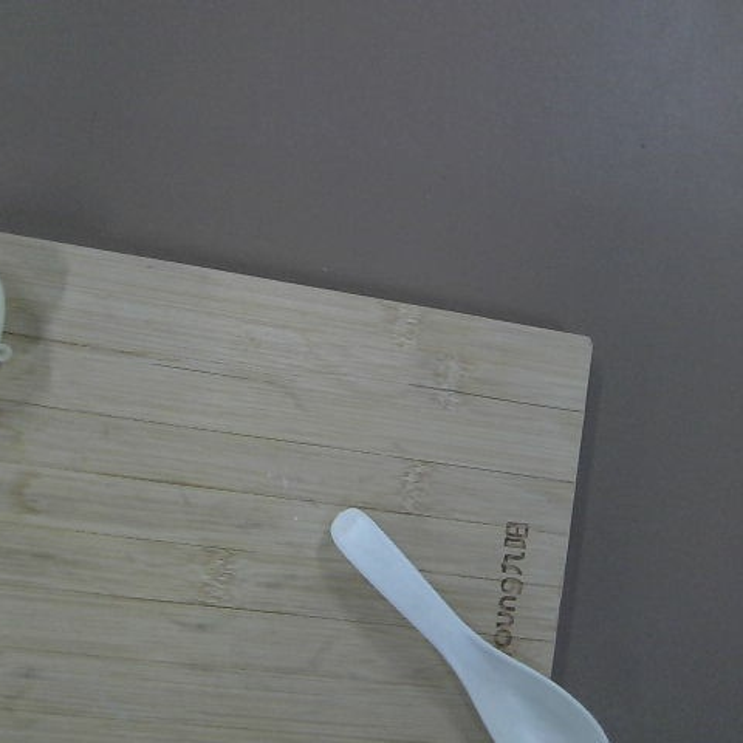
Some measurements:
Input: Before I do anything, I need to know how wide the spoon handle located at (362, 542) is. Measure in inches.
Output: 0.6in
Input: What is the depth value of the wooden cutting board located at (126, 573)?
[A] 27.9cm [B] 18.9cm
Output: [A] 27.9cm
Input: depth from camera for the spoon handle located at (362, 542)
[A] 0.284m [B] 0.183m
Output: [A] 0.284m
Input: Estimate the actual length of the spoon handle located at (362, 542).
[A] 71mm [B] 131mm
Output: [A] 71mm
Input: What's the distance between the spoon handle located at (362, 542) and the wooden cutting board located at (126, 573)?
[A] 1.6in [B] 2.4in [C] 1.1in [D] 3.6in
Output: [D] 3.6in
